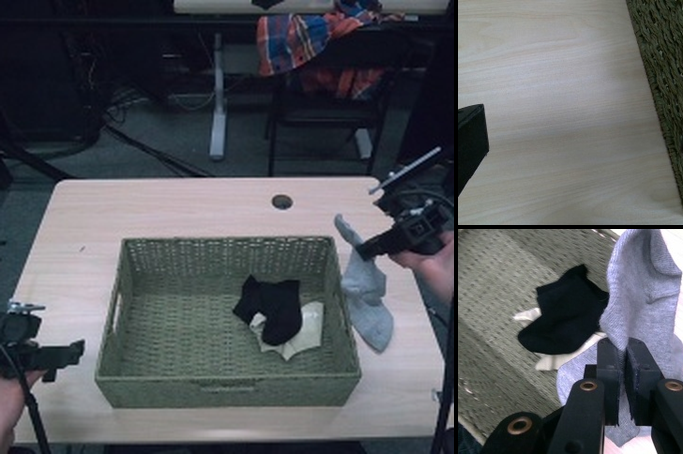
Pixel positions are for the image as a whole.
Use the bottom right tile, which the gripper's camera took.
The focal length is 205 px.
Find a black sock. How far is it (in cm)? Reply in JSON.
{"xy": [562, 313], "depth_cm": 29.6}
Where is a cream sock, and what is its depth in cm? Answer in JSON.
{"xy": [550, 359], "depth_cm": 30.9}
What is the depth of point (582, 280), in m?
0.312
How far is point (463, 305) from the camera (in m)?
0.353
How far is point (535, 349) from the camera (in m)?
0.286
